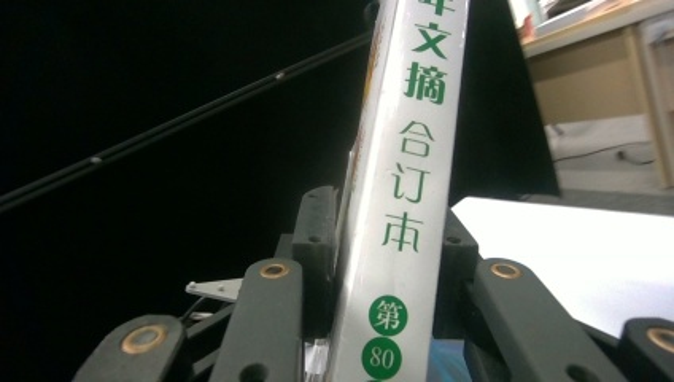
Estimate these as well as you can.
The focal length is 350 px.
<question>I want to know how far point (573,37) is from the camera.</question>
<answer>53.8in.</answer>
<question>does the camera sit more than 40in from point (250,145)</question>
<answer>Yes.</answer>
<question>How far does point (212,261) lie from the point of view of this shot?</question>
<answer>46.1in.</answer>
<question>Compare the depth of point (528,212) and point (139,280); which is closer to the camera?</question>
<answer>Point (528,212).</answer>
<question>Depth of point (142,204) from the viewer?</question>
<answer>42.3in.</answer>
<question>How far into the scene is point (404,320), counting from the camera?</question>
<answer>2.7in.</answer>
